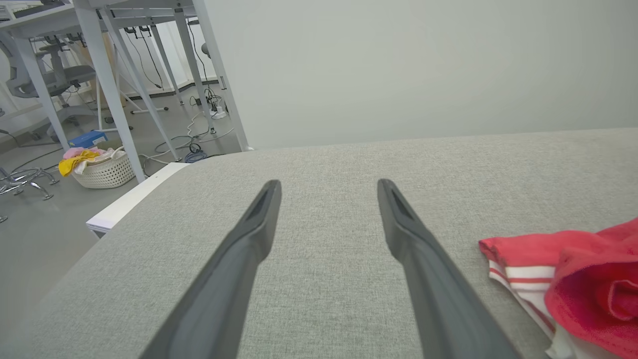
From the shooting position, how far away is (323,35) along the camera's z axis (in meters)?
0.553

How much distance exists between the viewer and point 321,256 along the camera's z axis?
23.4 cm

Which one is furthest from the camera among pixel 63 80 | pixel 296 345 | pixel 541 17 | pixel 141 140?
pixel 63 80

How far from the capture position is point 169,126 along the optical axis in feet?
6.069

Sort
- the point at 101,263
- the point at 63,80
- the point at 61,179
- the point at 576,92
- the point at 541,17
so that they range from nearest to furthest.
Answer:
the point at 101,263
the point at 541,17
the point at 576,92
the point at 61,179
the point at 63,80

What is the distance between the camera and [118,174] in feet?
3.754

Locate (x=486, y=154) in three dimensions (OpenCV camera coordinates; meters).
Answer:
(0.237, -0.023, 0.343)

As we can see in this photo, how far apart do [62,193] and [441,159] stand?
1.816m

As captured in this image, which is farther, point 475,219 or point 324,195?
point 324,195

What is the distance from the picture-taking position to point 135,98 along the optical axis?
259.5 centimetres

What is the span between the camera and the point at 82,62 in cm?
221.2

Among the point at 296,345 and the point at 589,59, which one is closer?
the point at 296,345

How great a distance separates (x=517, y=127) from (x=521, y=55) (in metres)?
0.177

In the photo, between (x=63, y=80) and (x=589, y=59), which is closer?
(x=589, y=59)

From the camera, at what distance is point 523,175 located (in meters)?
0.290

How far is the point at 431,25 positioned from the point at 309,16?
10.41 inches

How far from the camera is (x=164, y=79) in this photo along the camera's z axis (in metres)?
2.370

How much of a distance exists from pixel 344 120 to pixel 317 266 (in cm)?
49.5

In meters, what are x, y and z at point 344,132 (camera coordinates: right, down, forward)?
(0.068, -0.105, 0.682)

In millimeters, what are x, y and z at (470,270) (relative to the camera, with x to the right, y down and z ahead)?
(125, 83, 200)

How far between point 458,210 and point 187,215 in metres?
0.328

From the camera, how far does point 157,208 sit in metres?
0.354

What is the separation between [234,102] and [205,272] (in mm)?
689
